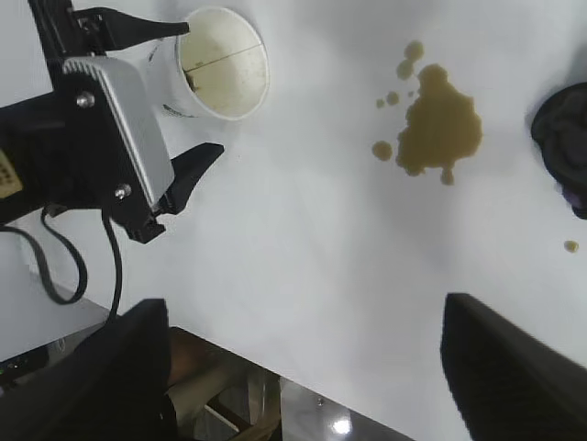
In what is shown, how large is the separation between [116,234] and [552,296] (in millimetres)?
475

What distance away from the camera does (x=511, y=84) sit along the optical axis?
28.6 cm

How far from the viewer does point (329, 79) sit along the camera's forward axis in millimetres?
364

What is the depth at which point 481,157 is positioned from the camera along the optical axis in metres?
0.305

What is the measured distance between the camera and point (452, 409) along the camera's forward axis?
0.346 meters

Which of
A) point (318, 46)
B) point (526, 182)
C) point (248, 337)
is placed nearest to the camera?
point (526, 182)

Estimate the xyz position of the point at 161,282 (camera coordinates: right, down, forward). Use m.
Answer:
(-0.154, 0.083, 0.539)

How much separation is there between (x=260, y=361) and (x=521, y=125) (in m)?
0.312

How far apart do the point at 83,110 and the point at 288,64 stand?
204 mm

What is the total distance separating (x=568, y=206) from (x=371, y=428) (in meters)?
0.239

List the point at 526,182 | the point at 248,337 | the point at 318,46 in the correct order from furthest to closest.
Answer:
the point at 248,337, the point at 318,46, the point at 526,182

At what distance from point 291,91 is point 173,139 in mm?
160

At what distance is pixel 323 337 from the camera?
1.337 ft

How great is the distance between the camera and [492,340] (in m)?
0.094

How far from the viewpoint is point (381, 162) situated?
35.0 cm

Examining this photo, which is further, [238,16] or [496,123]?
[238,16]

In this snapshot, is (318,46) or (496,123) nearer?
(496,123)

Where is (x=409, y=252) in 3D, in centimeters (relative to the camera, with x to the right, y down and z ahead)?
(8.4, 3.1, 34.8)

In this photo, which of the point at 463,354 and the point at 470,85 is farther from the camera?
the point at 470,85

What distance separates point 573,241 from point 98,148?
26.9 centimetres

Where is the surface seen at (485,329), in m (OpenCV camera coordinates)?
(0.039, 0.024, 0.097)

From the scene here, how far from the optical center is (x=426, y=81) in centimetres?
31.8

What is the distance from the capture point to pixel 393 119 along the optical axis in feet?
1.105
